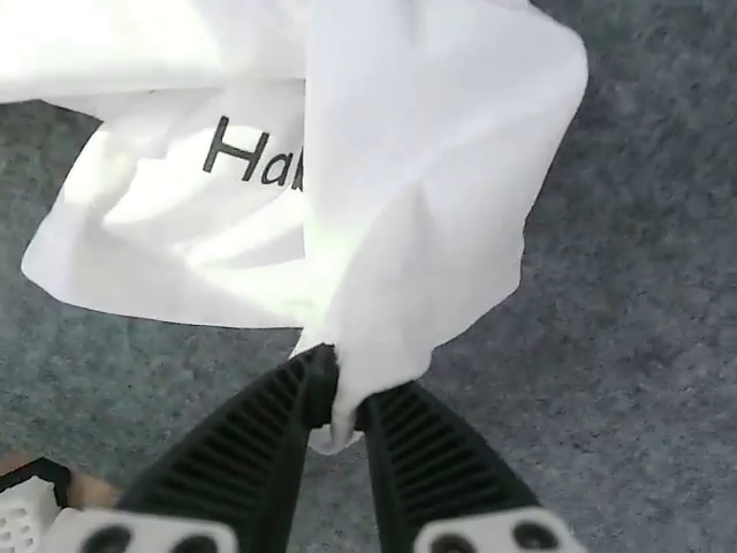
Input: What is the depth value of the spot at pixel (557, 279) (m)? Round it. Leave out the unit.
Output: 0.22
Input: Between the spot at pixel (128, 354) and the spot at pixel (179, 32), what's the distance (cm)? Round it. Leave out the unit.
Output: 14
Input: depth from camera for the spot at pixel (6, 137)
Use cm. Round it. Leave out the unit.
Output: 19
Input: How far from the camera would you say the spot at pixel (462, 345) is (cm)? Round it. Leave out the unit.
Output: 23
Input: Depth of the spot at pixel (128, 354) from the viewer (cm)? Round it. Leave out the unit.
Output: 23
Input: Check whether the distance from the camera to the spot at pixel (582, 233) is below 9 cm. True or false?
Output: false
